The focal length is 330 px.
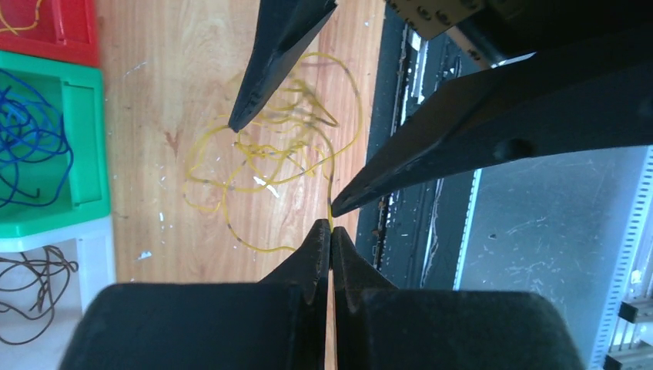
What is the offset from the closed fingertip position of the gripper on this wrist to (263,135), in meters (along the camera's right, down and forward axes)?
(-0.070, -0.073, 0.192)

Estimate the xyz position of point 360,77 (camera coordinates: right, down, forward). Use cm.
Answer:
(3.1, -12.1, 36.2)

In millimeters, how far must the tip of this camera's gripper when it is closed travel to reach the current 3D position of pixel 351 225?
249

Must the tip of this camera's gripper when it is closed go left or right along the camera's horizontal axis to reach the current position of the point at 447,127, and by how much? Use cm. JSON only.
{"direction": "right", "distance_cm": 3.4}

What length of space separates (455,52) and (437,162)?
345 mm

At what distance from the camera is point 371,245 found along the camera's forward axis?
0.417 m

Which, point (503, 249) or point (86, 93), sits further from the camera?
point (503, 249)

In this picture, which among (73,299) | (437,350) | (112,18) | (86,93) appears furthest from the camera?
(73,299)

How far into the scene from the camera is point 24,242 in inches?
8.97

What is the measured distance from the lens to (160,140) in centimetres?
31.2

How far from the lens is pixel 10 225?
0.728ft

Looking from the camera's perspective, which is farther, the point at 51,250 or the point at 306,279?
the point at 51,250

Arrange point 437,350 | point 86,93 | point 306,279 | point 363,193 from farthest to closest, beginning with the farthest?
1. point 86,93
2. point 363,193
3. point 306,279
4. point 437,350

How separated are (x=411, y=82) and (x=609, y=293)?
54.5 centimetres

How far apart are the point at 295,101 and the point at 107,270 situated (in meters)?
0.234

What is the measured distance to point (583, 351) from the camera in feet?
1.949

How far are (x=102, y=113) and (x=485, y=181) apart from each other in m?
0.432

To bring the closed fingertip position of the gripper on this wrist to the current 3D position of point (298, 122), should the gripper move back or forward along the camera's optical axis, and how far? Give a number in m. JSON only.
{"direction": "forward", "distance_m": 0.201}

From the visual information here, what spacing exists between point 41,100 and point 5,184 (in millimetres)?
79

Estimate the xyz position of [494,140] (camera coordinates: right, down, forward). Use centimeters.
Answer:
(4.3, -1.3, 8.7)

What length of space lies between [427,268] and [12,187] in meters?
0.440

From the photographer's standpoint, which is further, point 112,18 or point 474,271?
point 474,271

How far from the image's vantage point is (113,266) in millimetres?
294

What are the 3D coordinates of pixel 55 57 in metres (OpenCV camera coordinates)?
(-0.195, -0.092, 0.231)

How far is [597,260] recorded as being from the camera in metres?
0.556

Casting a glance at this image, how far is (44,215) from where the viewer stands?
0.242 m

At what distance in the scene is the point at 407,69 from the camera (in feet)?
1.247
